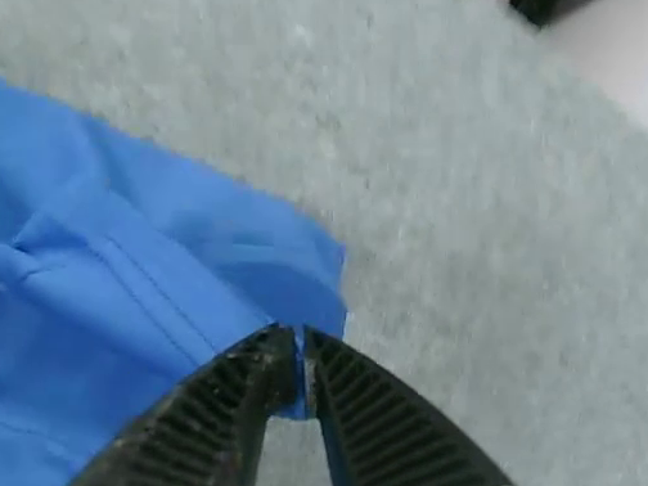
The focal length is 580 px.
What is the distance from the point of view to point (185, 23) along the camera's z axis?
320mm

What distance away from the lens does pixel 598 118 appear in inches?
16.03

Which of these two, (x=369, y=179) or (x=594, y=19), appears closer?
(x=369, y=179)

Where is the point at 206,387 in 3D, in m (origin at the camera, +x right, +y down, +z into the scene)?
(-0.021, 0.026, 0.106)

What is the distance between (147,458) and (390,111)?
29.9 centimetres

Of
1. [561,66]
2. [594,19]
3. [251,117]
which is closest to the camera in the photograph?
[251,117]

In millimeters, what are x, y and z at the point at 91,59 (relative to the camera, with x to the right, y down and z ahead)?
(-120, -95, 305)

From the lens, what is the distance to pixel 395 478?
0.283ft

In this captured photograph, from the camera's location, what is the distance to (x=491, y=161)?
38.0 cm

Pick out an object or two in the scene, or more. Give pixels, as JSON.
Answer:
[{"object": "blue cloth", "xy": [80, 277]}]

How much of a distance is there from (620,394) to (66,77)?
400 mm

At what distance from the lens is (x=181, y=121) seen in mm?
318

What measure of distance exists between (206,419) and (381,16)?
1.028ft

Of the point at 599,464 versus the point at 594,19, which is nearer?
the point at 599,464

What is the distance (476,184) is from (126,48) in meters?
0.22

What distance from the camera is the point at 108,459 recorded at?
0.289 feet

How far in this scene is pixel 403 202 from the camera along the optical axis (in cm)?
35.9

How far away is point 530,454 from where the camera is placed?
38.4 centimetres
